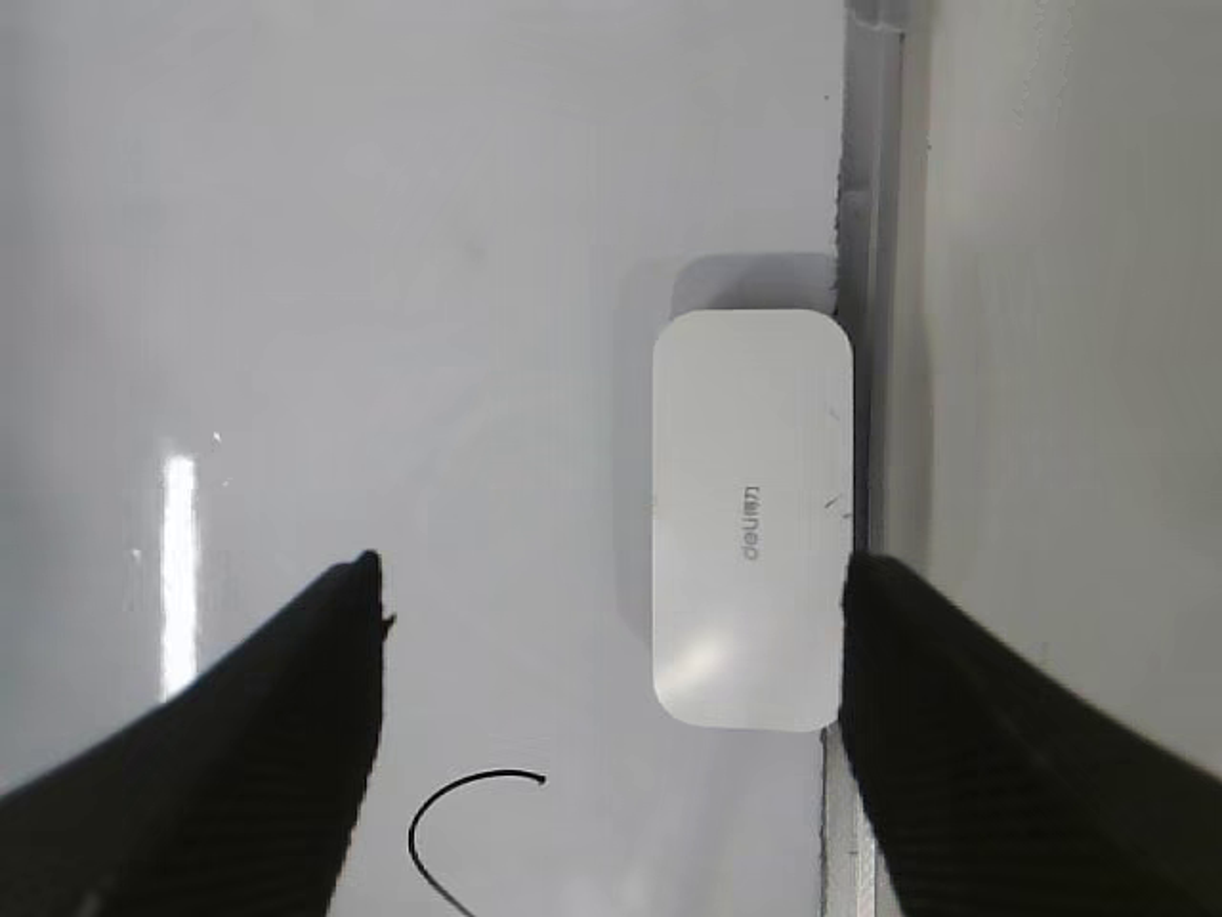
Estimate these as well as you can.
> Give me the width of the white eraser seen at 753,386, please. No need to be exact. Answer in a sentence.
Measured across, the white eraser seen at 753,386 comes to 6 cm.
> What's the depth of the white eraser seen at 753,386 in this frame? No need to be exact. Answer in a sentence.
Seen from the camera, the white eraser seen at 753,386 lies at a depth of 29 cm.
